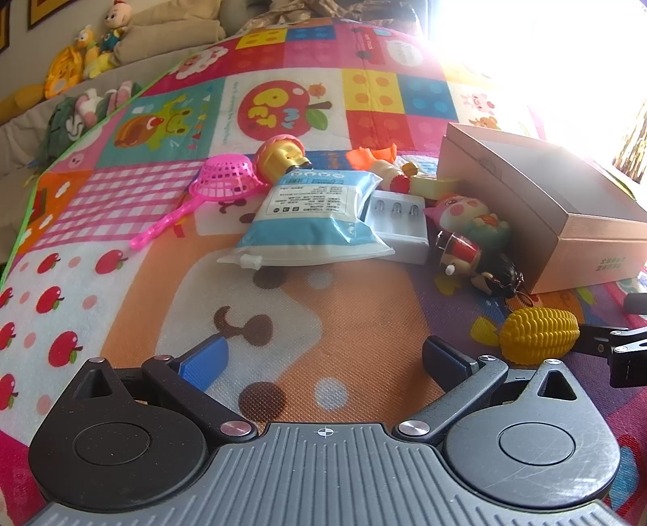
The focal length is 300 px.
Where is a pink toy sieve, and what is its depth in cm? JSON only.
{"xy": [225, 182], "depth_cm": 27.7}
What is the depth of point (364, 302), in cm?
18.0
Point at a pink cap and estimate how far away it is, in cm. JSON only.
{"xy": [283, 156], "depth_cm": 26.0}
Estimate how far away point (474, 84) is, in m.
0.460
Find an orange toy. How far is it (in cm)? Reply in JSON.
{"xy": [370, 156], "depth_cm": 30.5}
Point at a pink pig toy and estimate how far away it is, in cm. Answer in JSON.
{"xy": [469, 215], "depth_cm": 19.8}
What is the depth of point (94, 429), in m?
0.048
